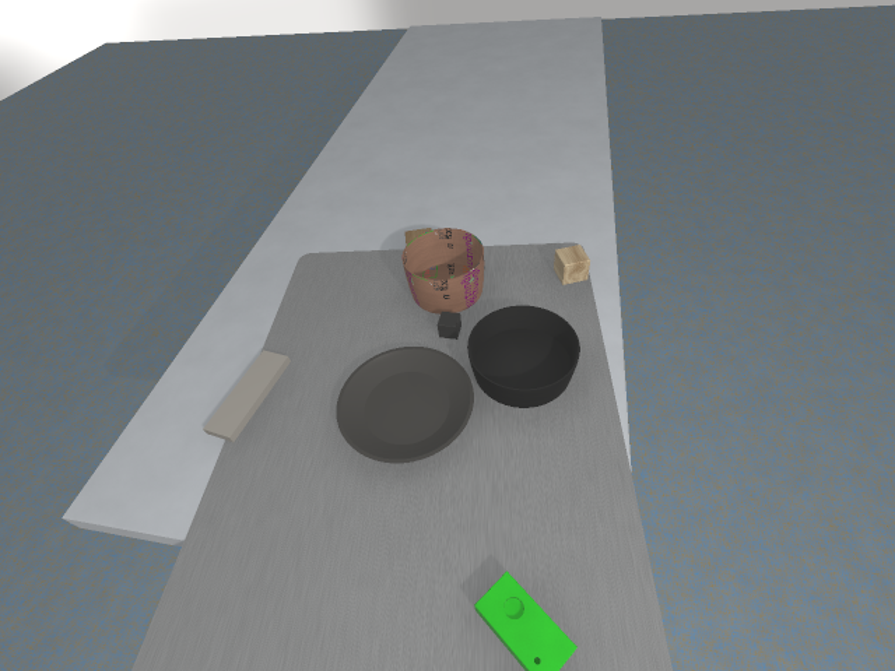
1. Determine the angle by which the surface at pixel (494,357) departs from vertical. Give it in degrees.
90
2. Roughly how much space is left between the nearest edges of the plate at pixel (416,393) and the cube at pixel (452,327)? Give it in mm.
31
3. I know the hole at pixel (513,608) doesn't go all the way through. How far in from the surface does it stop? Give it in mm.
4
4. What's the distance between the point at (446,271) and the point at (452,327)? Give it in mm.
117
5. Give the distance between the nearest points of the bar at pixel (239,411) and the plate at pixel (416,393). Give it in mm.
88
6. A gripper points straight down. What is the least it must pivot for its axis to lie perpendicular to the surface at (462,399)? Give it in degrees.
30
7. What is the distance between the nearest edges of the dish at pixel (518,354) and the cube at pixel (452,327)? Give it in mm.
27
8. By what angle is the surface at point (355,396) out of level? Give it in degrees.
28
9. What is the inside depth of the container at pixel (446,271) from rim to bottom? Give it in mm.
54
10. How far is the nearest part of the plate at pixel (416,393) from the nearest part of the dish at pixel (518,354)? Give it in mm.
6
